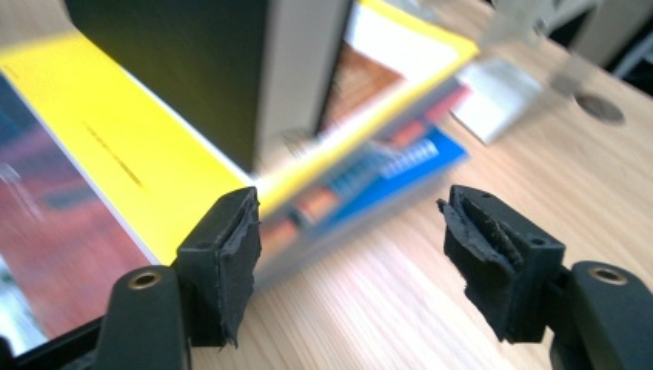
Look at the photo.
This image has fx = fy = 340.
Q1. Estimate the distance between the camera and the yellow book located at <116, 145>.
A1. 132 mm

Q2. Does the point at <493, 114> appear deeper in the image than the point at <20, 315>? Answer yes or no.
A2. yes

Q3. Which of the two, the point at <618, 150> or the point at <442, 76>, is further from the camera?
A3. the point at <618, 150>

